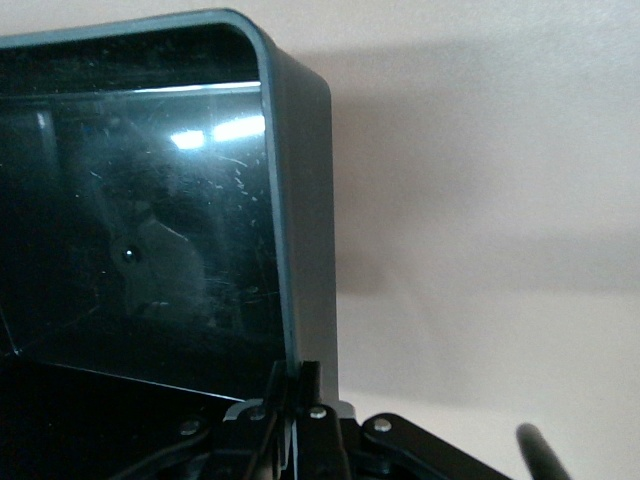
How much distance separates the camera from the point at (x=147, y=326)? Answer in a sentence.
The range from the camera to the point at (x=147, y=326) is 279 millimetres.

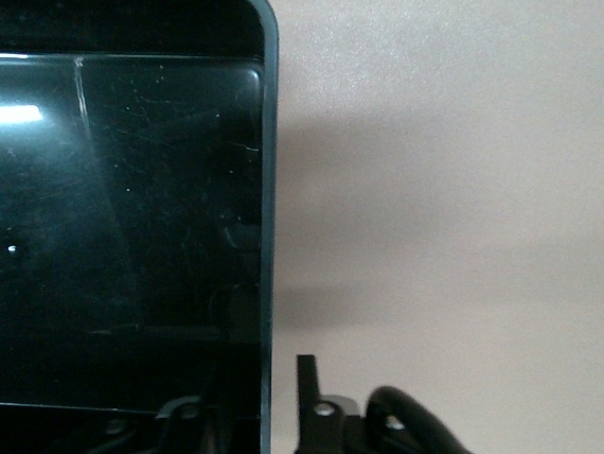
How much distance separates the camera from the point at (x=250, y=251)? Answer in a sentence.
The range from the camera to the point at (x=250, y=251) is 236 millimetres.

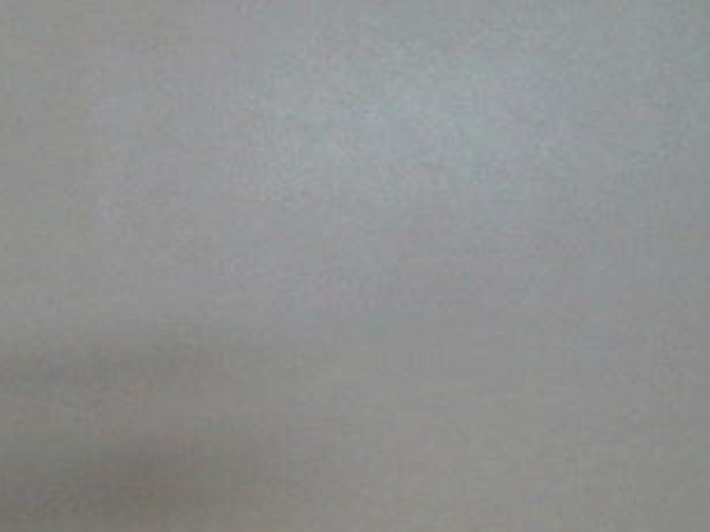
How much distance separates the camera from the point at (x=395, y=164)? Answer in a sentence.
The range from the camera to the point at (x=395, y=164) is 633 millimetres.

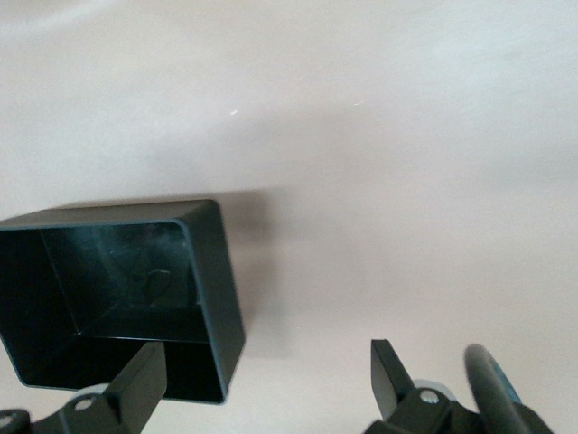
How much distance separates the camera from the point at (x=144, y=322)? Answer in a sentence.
The range from the camera to the point at (x=144, y=322) is 503 millimetres.

